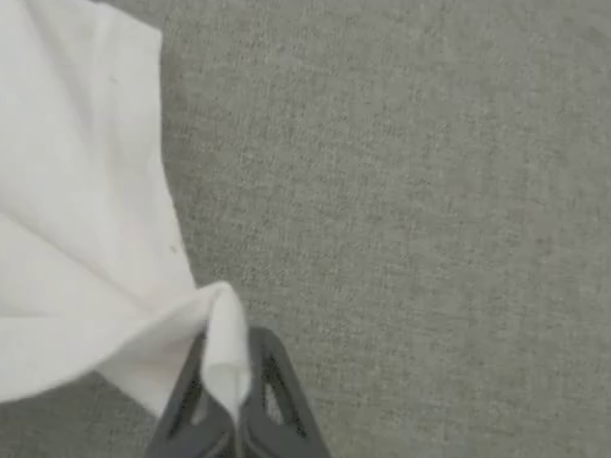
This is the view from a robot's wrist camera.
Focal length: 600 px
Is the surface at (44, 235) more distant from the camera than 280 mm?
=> nope
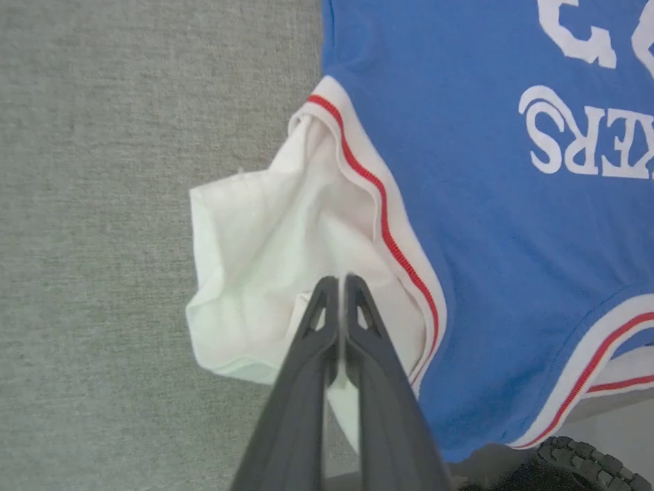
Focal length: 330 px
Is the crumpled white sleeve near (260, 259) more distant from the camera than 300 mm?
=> nope
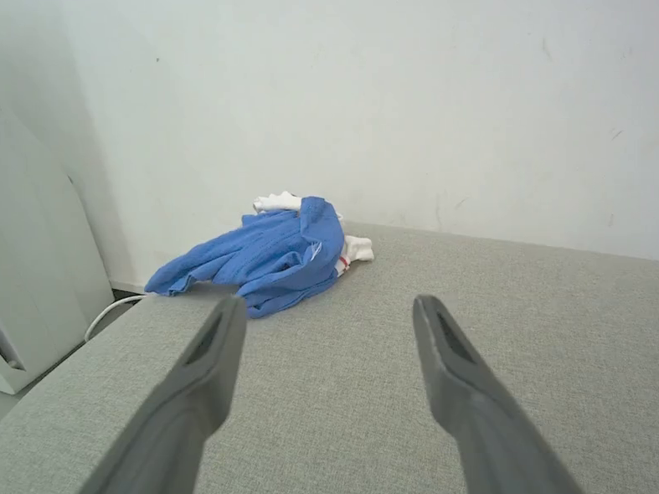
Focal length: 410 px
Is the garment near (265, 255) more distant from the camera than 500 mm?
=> nope
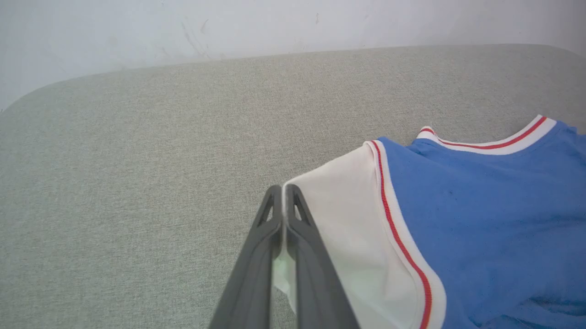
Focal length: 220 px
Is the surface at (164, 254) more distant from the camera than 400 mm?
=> nope
